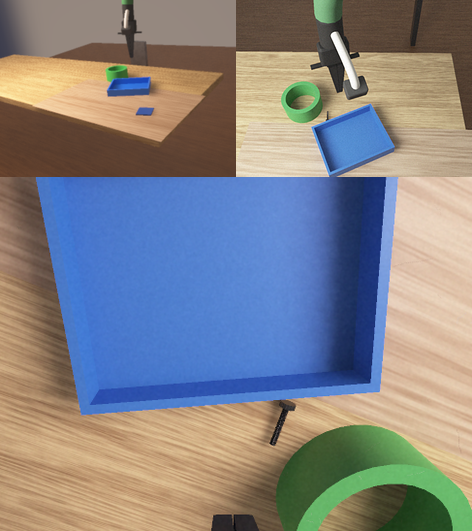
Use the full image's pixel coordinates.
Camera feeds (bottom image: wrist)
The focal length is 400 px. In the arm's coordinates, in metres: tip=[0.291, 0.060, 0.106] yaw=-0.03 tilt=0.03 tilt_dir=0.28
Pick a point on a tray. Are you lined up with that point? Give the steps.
Tray: pixel (220, 277)
Going straight down, the gripper lands at: (213, 399)
Error right in the image ≈ 0.003 m
Error up in the image ≈ 0.071 m
Image right, in the arm's axes = (cos(yaw), sin(yaw)) = (cos(-0.03), sin(-0.03)) = (1.000, -0.030)
Image up, in the arm's axes = (-sin(yaw), cos(yaw)) = (0.030, 1.000)
Move = error right × image right + error up × image up = 0.003 × (1.000, -0.030) + 0.071 × (0.030, 1.000) = (0.005, 0.071) m
Target = tip + move = (0.291, 0.060) + (0.005, 0.071) = (0.296, 0.131) m
Distance to move = √(0.005² + 0.071²) = 0.071 m
Lined up (within 0.02 m)? 0.071 ≥ 0.02, so no
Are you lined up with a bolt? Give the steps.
Bolt: pixel (281, 421)
Going straight down, the gripper lands at: (213, 399)
Error right in the image ≈ 0.040 m
Error up in the image ≈ -0.012 m
Image right, in the arm's axes = (cos(yaw), sin(yaw)) = (cos(-0.03), sin(-0.03)) = (1.000, -0.030)
Image up, in the arm's axes = (-sin(yaw), cos(yaw)) = (0.030, 1.000)
Move = error right × image right + error up × image up = 0.040 × (1.000, -0.030) + (-0.012) × (0.030, 1.000) = (0.040, -0.013) m
Target = tip + move = (0.291, 0.060) + (0.040, -0.013) = (0.331, 0.047) m
Distance to move = √(0.040² + (-0.013)²) = 0.042 m
Lined up (within 0.02 m)? 0.042 ≥ 0.02, so no
